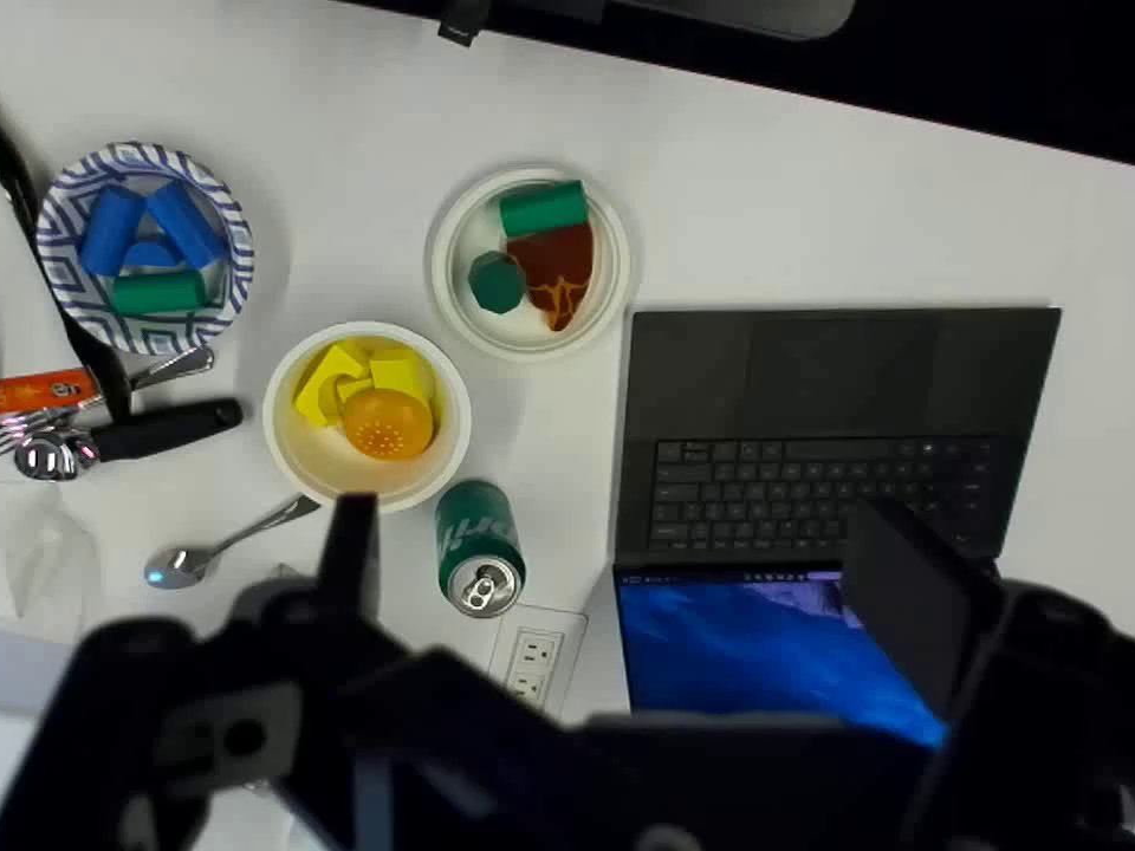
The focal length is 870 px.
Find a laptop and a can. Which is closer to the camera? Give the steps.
Laptop: at (783, 497), depth: about 73.6 cm
Can: at (479, 549), depth: about 61.6 cm
Compare the depths: 61.6 < 73.6
Answer: can
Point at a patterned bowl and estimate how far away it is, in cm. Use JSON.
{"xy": [66, 241], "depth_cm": 60.7}
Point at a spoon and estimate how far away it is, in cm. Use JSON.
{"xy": [181, 569], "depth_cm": 72.7}
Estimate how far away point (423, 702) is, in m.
0.09
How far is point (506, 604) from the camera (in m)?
0.63
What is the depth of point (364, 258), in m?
0.66
